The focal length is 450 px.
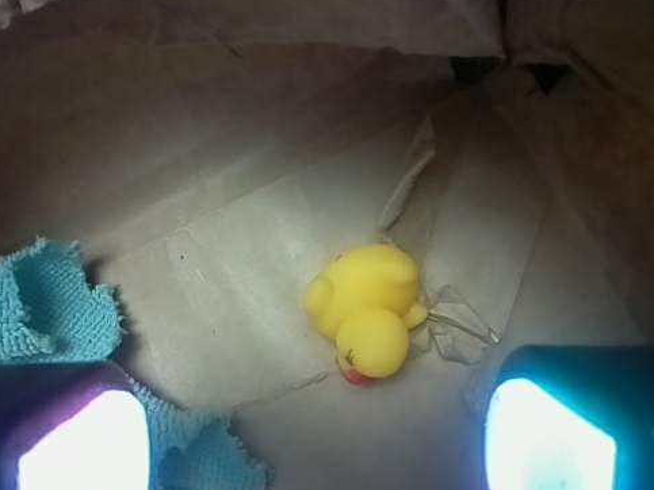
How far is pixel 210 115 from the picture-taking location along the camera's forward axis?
13.7cm

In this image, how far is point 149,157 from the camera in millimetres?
139

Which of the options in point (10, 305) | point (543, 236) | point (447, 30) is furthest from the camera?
point (543, 236)

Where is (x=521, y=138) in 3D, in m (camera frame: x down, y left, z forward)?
(-0.032, -0.060, 0.137)

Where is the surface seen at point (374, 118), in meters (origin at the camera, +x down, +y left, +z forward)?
(-0.041, -0.016, 0.146)

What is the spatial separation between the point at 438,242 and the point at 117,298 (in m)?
0.105

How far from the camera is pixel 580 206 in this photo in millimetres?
132

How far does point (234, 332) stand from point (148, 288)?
0.033 meters

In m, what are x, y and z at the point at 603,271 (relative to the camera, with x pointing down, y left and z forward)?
(0.008, -0.080, 0.131)

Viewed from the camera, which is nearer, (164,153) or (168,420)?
(168,420)

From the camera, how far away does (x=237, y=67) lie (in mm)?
131

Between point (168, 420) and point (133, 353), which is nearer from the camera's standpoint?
point (168, 420)

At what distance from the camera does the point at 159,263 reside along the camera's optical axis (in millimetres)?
145

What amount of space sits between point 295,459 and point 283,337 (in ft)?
0.117

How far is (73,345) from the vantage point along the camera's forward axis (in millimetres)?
126

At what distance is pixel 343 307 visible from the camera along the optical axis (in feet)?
0.381

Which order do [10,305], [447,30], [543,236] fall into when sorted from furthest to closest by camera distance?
[543,236] > [10,305] > [447,30]

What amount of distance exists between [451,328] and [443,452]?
35 mm

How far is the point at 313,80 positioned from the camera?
141 millimetres

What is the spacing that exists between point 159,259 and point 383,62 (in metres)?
0.097

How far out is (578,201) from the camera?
0.434 feet

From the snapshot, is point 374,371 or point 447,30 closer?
point 447,30

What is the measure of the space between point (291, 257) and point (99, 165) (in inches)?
2.68
